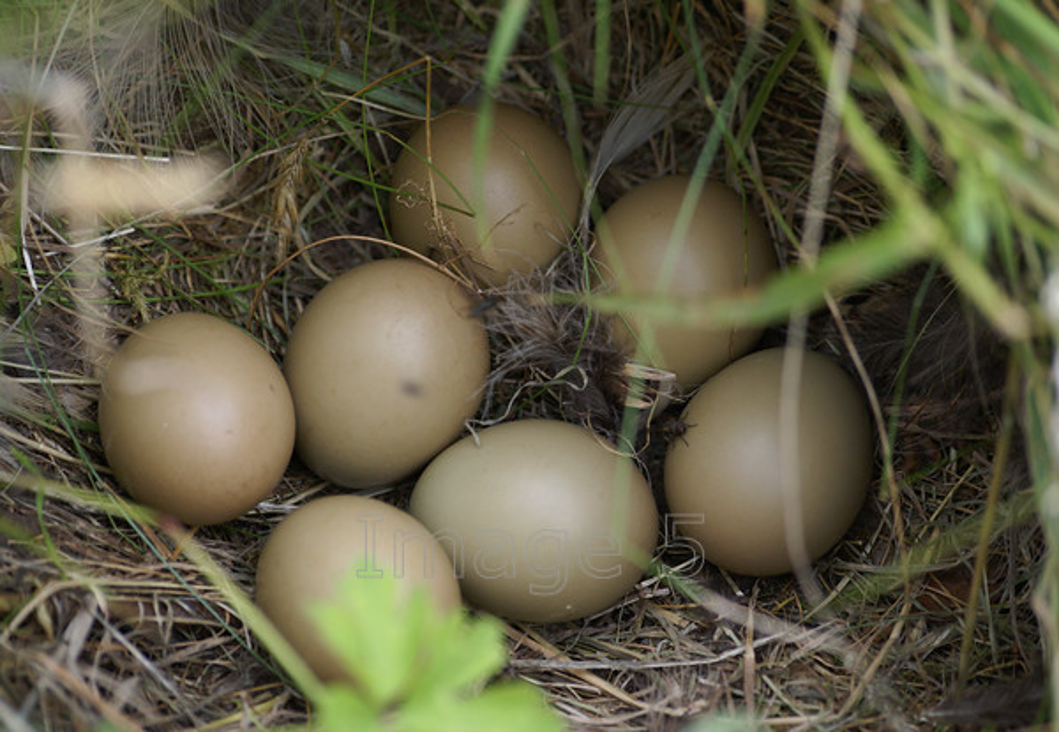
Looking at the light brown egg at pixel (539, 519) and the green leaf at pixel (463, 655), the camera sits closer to the green leaf.
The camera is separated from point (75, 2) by twelve inches.
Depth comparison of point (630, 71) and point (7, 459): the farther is point (630, 71).
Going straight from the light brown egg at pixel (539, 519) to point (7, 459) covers four inches.
